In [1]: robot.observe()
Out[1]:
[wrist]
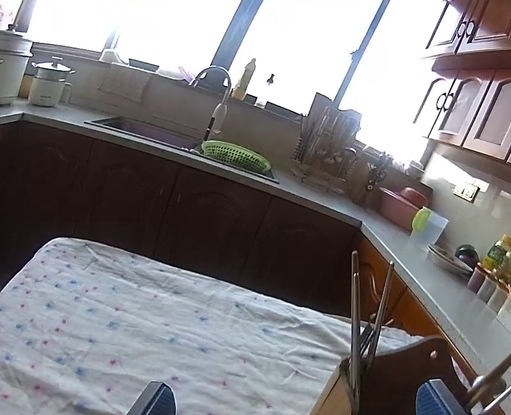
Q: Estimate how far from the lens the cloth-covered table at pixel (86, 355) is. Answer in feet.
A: The depth is 1.1 feet.
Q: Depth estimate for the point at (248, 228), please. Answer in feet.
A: It's roughly 4.4 feet from the lens.
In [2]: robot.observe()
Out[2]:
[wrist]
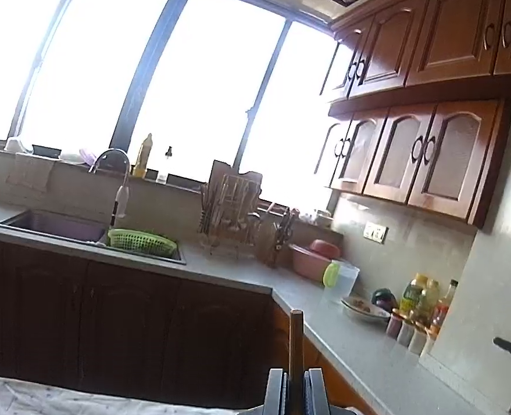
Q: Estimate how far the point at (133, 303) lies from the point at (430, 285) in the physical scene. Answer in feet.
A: Straight line: 3.7 feet.
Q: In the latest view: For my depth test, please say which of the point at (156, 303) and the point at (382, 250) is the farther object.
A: the point at (382, 250)
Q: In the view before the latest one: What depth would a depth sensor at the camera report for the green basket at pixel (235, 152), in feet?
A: Roughly 4.5 feet from the viewpoint.
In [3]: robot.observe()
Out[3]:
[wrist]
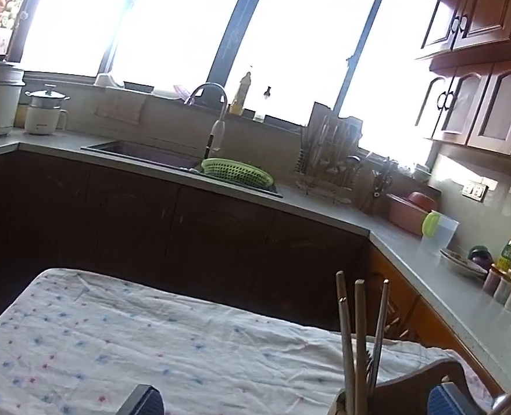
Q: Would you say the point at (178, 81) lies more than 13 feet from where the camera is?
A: No.
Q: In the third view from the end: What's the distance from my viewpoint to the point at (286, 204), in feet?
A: The camera is 4.3 feet from the point at (286, 204).
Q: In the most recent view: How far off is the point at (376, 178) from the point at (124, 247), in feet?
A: Approximately 3.8 feet.
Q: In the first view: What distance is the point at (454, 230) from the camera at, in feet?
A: Roughly 5.2 feet.
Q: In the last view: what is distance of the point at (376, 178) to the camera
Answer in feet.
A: 5.4 feet.
